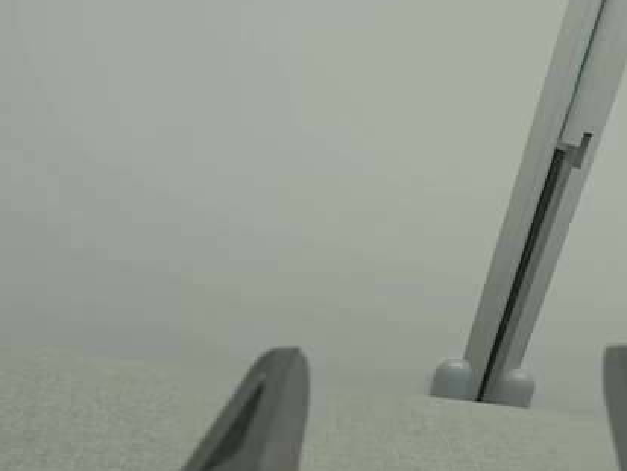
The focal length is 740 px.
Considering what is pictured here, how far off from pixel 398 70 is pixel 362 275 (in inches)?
8.02

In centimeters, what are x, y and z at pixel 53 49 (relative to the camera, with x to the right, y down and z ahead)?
(-21.1, -15.2, 69.7)

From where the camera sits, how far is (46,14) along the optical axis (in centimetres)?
68.8

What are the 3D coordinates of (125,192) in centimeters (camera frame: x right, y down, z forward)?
(-16.7, -3.7, 73.8)

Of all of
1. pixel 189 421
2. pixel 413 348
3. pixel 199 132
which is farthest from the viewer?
pixel 413 348

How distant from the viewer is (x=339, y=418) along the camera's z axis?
0.414 metres

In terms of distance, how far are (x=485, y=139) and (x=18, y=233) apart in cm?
44.0

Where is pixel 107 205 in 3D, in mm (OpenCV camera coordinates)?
(-184, -24, 742)

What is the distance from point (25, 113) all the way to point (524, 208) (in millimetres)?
459

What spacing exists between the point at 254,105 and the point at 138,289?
0.702 feet

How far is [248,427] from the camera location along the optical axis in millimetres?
91

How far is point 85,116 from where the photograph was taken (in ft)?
2.347

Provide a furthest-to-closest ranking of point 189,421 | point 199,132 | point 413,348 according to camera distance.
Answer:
point 413,348
point 199,132
point 189,421

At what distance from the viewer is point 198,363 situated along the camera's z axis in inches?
31.36

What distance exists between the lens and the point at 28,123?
28.29 inches

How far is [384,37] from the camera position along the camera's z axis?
68.5cm

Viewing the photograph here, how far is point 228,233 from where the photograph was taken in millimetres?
749

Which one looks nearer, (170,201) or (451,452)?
(451,452)

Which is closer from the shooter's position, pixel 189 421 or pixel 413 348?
pixel 189 421

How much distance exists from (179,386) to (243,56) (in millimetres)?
360

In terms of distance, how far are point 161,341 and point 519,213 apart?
0.382 meters

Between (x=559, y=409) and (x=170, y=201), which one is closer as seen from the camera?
(x=170, y=201)

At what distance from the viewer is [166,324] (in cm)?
78.3
